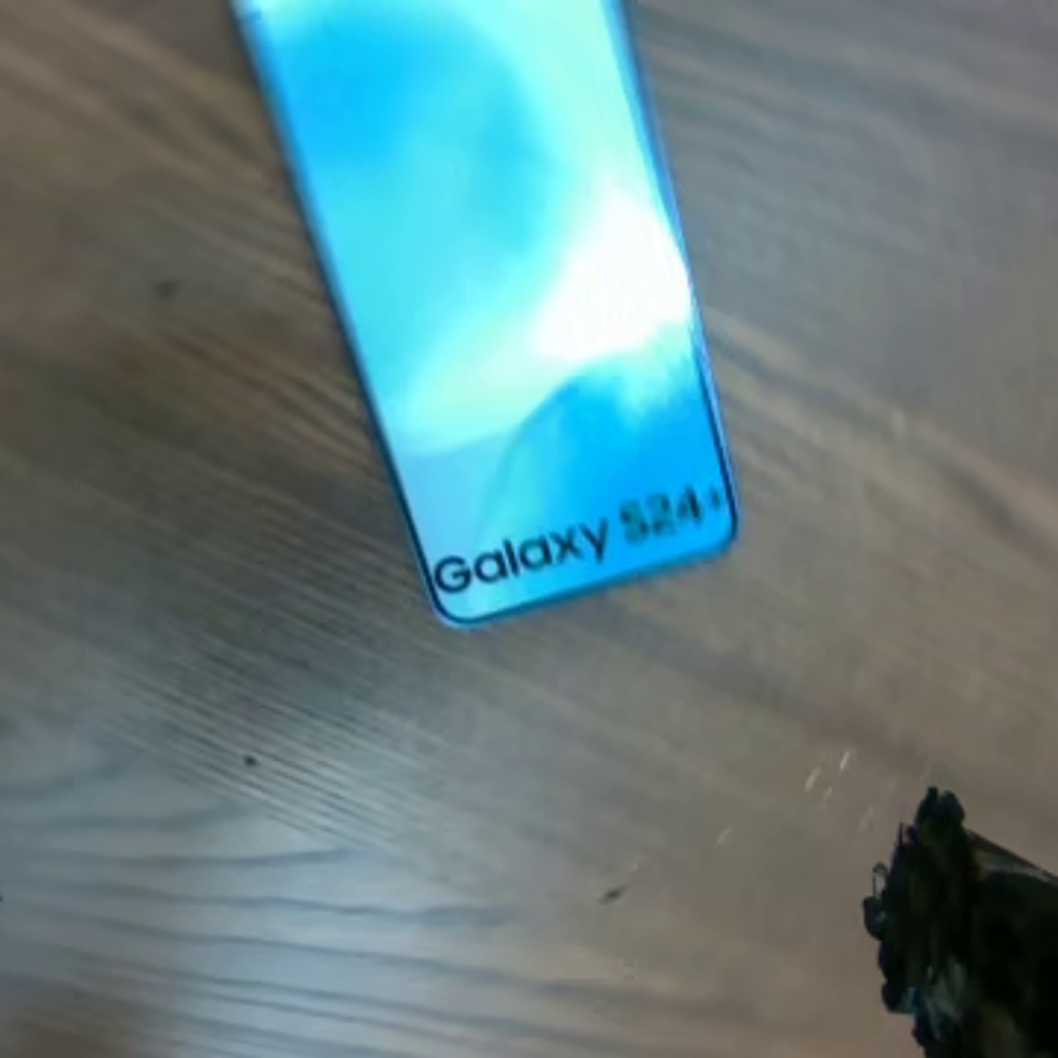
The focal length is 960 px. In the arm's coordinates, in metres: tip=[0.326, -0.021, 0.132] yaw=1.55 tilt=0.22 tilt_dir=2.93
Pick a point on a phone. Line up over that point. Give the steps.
Phone: at (459, 104)
Going straight down, the gripper lands at: (424, 540)
Offset right in the picture ≈ 0.007 m
Offset up in the picture ≈ 0.093 m
Picture right, in the arm's axes = (cos(yaw), sin(yaw)) = (cos(1.55), sin(1.55)) = (0.021, 1.000)
Picture up, in the arm's axes = (-sin(yaw), cos(yaw)) = (-1.000, 0.021)
Move = offset right × picture right + offset up × picture up = 0.007 × (0.021, 1.000) + 0.093 × (-1.000, 0.021) = (-0.093, 0.009) m
Target = tip + move = (0.326, -0.021) + (-0.093, 0.009) = (0.233, -0.012) m
Distance to move = √((-0.093)² + 0.009²) = 0.093 m
Lined up already (within 0.02 m)? 0.093 ≥ 0.02, so no
